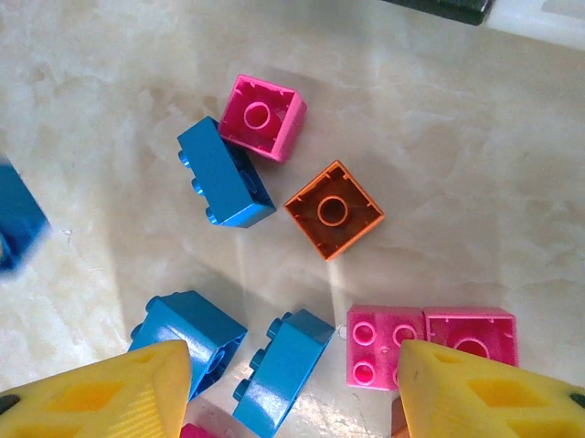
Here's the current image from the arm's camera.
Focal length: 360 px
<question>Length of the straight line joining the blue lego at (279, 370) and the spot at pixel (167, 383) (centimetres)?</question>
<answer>7.7</answer>
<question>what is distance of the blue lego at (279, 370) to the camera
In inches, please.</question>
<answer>5.8</answer>
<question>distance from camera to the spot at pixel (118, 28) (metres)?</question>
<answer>0.221</answer>
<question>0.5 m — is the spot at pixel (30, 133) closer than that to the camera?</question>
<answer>Yes</answer>
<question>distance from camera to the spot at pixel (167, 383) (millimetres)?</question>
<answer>78</answer>
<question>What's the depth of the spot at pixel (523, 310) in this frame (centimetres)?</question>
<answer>15.2</answer>
